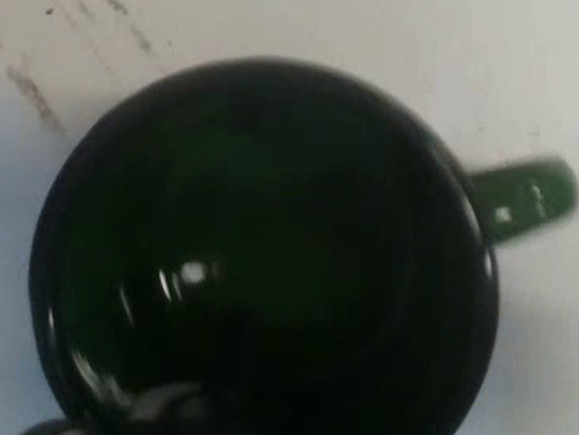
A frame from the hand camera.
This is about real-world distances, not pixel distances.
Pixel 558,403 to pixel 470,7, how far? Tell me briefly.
Going straight from pixel 558,403 to pixel 470,7 covers 10.8 centimetres.

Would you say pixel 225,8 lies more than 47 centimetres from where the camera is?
no

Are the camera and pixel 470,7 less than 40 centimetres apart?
yes

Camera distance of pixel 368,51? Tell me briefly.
Pixel 368,51 lies at roughly 26.4 centimetres from the camera.

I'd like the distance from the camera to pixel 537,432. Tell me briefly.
Pixel 537,432 lies at roughly 27.0 centimetres from the camera.

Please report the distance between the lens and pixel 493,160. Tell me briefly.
The scene depth at pixel 493,160 is 26.4 centimetres.

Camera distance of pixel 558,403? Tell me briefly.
The scene depth at pixel 558,403 is 26.9 centimetres.

